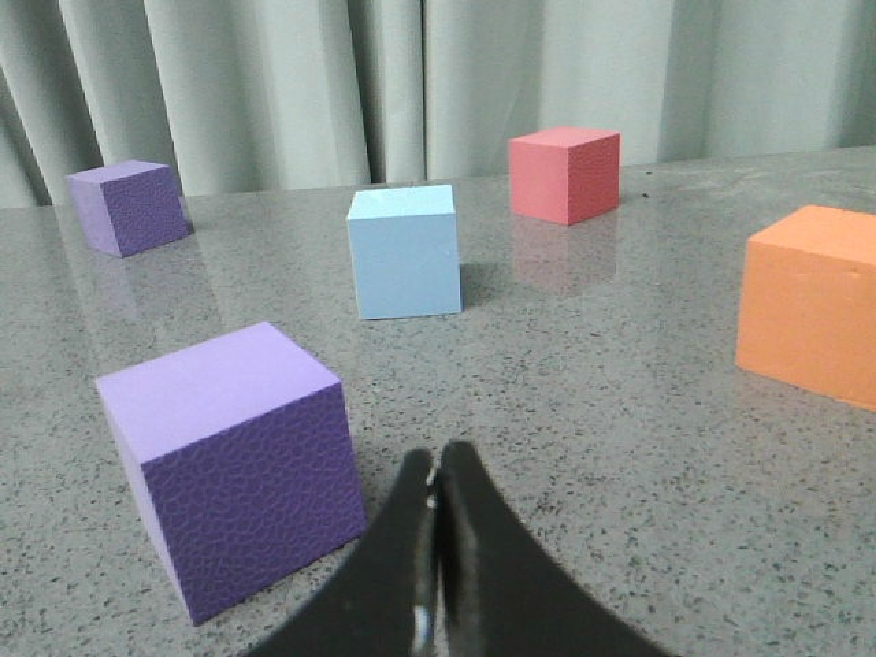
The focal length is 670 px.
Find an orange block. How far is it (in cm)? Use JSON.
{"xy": [808, 308], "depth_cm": 27.6}
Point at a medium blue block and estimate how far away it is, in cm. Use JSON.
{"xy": [403, 226], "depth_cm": 36.9}
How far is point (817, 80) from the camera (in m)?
0.64
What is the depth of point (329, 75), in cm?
65.0
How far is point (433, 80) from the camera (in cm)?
65.2
